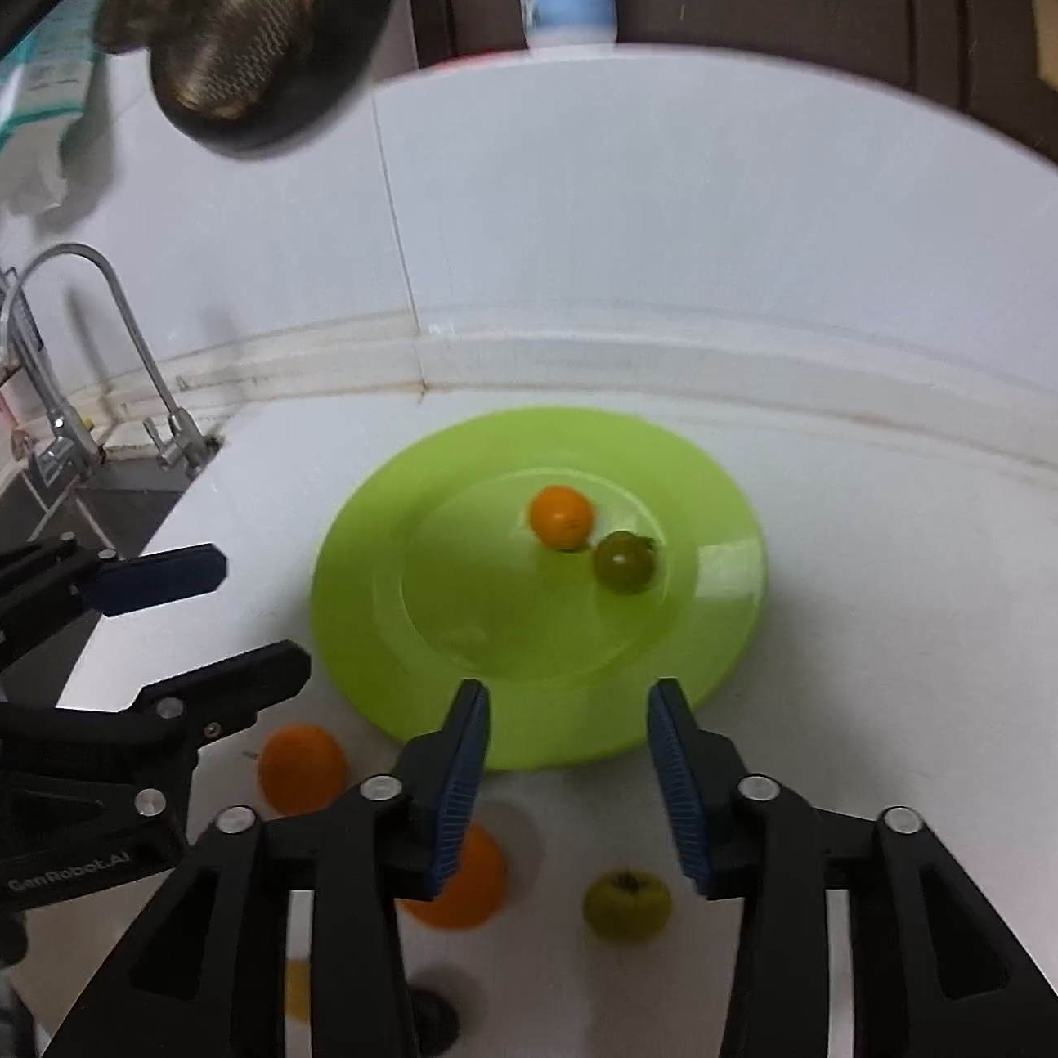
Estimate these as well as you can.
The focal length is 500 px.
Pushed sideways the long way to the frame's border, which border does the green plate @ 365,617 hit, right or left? right
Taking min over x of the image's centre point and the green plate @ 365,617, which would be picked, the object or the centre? the object
